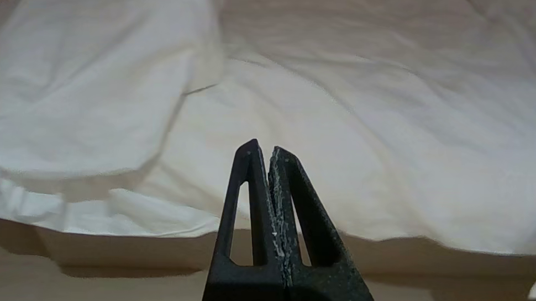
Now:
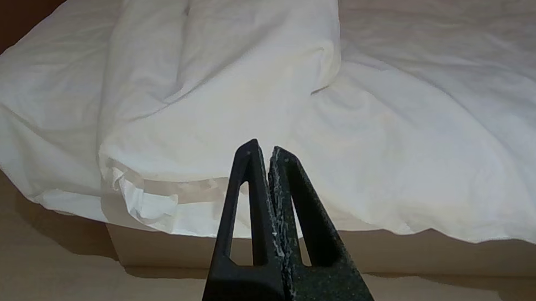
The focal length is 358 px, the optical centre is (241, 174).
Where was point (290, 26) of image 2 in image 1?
[154, 25]
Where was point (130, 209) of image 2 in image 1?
[10, 208]
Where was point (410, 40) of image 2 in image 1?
[311, 38]
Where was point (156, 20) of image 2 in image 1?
[42, 20]
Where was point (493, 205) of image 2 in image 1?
[381, 202]
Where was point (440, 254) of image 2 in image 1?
[369, 253]
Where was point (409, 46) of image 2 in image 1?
[307, 44]
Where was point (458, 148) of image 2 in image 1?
[338, 145]
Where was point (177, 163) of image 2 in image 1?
[45, 161]
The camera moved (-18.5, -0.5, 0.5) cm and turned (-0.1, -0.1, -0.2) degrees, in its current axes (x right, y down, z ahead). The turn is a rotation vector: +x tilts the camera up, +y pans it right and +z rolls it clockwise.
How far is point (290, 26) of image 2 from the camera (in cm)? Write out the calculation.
Same point in image 1: (154, 25)
Lens distortion: small
With the camera's turn undone = (154, 25) rotated by (0.1, 0.1, 0.2) degrees = (155, 24)
Parallax in x = 155 - 290 = -135 px
Pixels from centre = 155 - 241 = -86 px
Depth = (focal length * move right - pixels from centre * move ahead) / parallax = (358 * (-18.5) - (-86) * 0.5) / (-135) = (-6623 - (-43)) / (-135) = -6580 / (-135) = 48.7 cm
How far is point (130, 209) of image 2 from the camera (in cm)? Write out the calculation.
Same point in image 1: (10, 208)
Lens distortion: small
With the camera's turn undone = (10, 208) rotated by (0.1, 0.1, 0.2) degrees = (11, 207)
Parallax in x = 11 - 130 = -119 px
Pixels from centre = 11 - 241 = -230 px
Depth = (focal length * move right - pixels from centre * move ahead) / parallax = (358 * (-18.5) - (-230) * 0.5) / (-119) = (-6623 - (-115)) / (-119) = -6508 / (-119) = 54.7 cm
